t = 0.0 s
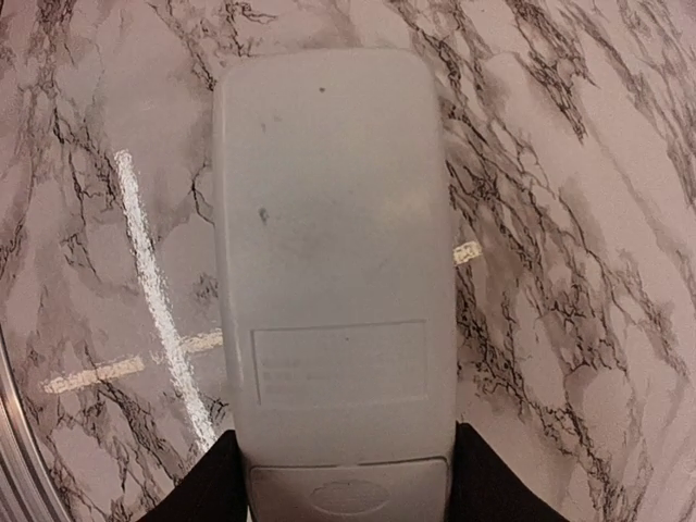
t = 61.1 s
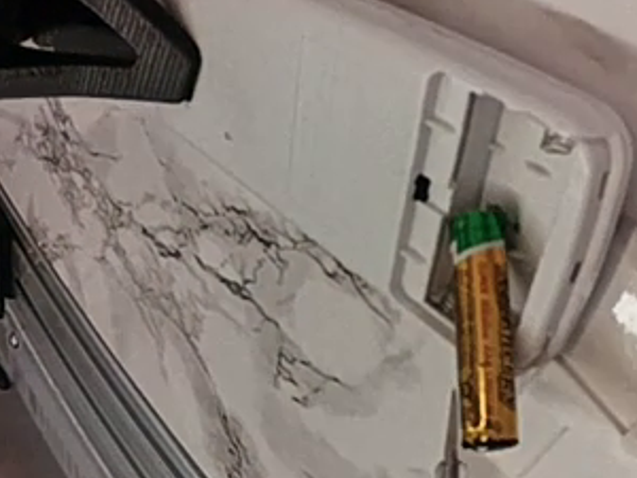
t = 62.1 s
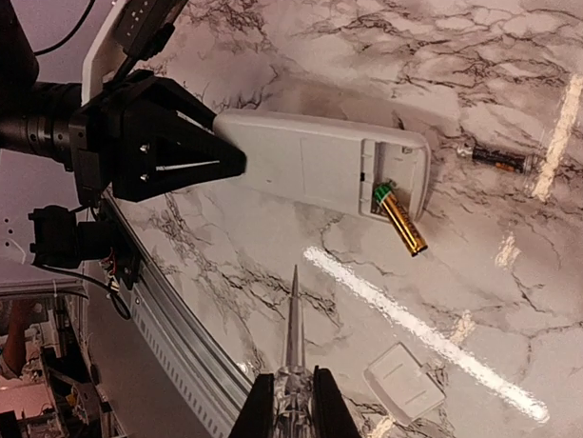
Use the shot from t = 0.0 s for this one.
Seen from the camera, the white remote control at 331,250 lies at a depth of 8cm.
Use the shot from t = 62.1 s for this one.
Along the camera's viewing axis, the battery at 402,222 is 17cm out.
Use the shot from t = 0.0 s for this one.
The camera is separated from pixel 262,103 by 8cm.
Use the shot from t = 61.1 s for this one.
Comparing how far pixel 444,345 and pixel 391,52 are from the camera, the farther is pixel 444,345.
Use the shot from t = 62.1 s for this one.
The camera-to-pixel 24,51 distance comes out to 13cm.
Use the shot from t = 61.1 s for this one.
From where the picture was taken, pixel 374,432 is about 18cm away.
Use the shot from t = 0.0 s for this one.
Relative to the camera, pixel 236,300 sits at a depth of 8cm.
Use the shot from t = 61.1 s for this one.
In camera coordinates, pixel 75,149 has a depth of 32cm.
